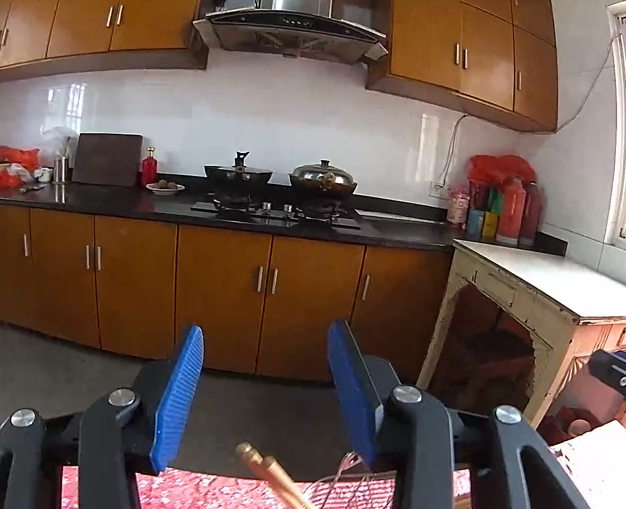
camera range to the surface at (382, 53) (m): 1.4
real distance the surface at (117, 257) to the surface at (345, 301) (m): 1.0
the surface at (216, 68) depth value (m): 1.6
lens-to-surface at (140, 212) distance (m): 1.3
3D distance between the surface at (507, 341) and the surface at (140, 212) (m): 1.6
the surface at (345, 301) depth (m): 1.5
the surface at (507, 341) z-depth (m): 1.3
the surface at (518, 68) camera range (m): 1.5
